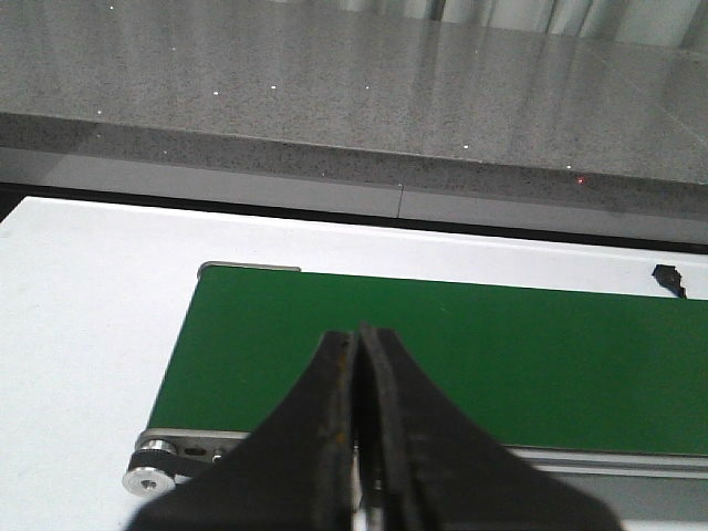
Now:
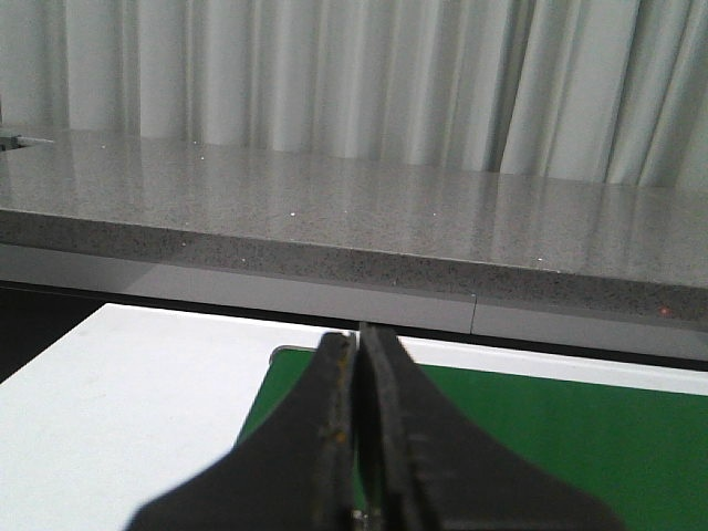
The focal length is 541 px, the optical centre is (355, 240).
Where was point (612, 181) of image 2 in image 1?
[554, 32]
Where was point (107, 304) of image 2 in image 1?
[26, 198]
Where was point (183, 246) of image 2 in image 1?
[97, 137]
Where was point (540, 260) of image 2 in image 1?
[465, 148]
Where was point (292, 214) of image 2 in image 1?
[215, 92]
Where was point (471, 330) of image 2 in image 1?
[397, 215]
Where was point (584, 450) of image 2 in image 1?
[476, 355]
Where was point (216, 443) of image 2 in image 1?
[153, 350]
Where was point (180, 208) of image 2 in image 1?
[90, 89]
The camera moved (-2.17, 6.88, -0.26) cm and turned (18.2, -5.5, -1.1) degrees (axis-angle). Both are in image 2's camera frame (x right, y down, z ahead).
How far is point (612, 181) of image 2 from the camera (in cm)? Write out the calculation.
In image 1: (554, 32)
Lens distortion: small
With the camera's turn undone = (554, 32) rotated by (-18.2, 5.5, 1.1) degrees = (602, 213)
Disparity in y = 213 - 181 = 32 px
Pixels from centre = 213 - 240 = -27 px
Depth = (focal length * move down - pixels from centre * move ahead) / disparity = (541 * 6.88 - (-27) * (-0.26)) / 32 = (3722.08 - 7.02) / 32 = 3715.06 / 32 = 116.1 cm
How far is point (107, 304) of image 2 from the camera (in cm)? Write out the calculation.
In image 1: (26, 198)
Lens distortion: small
With the camera's turn undone = (26, 198) rotated by (-18.2, 5.5, 1.1) degrees = (86, 364)
Disparity in y = 364 - 304 = 60 px
Pixels from centre = 364 - 240 = 124 px
Depth = (focal length * move down - pixels from centre * move ahead) / disparity = (541 * 6.88 - 124 * (-0.26)) / 60 = (3722.08 - (-32.24)) / 60 = 3754.32 / 60 = 62.6 cm
